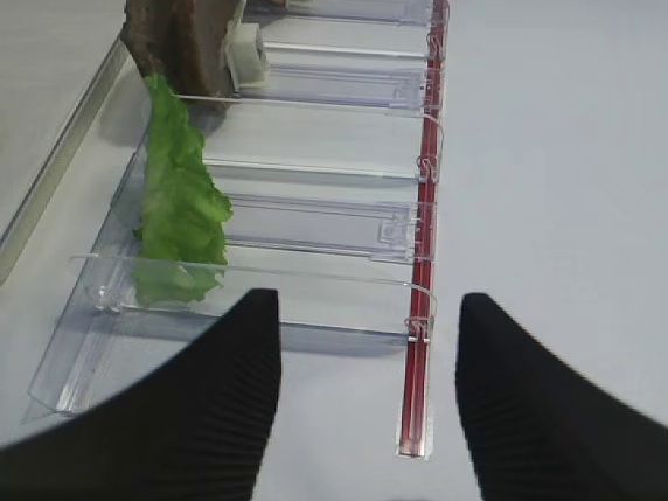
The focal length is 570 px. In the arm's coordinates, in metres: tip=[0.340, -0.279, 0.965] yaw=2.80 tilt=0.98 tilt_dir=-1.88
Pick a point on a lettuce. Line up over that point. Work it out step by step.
Lettuce: at (185, 211)
Where the gripper would land: (394, 468)
Gap right in the image ≈ -0.094 m
Gap up in the image ≈ 0.101 m
Image right, in the arm's axes = (cos(yaw), sin(yaw)) = (cos(2.80), sin(2.80)) = (-0.942, 0.335)
Image up, in the arm's axes = (-sin(yaw), cos(yaw)) = (-0.335, -0.942)
Move = gap right × image right + gap up × image up = -0.094 × (-0.942, 0.335) + 0.101 × (-0.335, -0.942) = (0.055, -0.127) m
Goal = tip + move = (0.340, -0.279) + (0.055, -0.127) = (0.395, -0.406) m
Length of the move = √(0.055² + (-0.127)²) = 0.138 m
Lined up before moving (within 0.02 m)? 0.138 ≥ 0.02, so no
